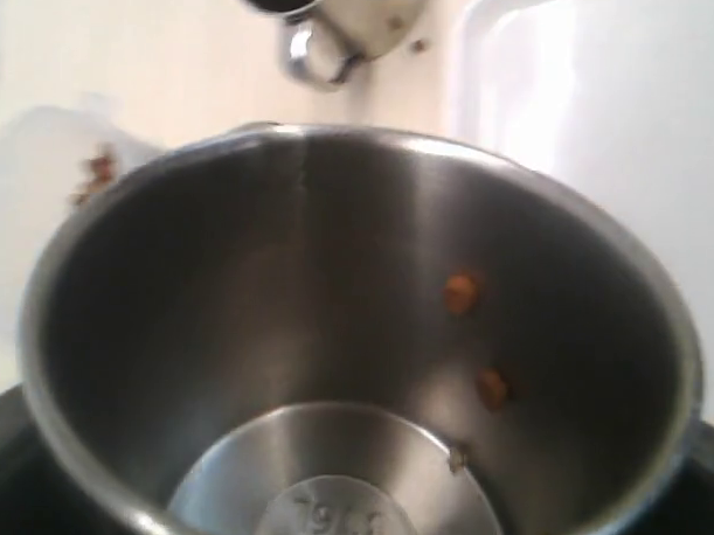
Q: Looking at this photo, what's the depth of pixel (664,153)?
A: Its depth is about 25.1 cm.
Q: Find the distance between pixel (464,233) and the camera.
A: Roughly 10.1 cm from the viewpoint.
Q: Is it pixel (1,431) or pixel (221,63) that's farther from the camera?
A: That would be pixel (221,63).
Q: What distance separates pixel (395,69) from the camera?
A: It's 30.8 cm away.
Q: What depth does the camera see pixel (262,61) at?
A: Depth: 35.0 cm.
Q: Would pixel (582,150) be more than 40 cm from the camera in this shot?
A: nope
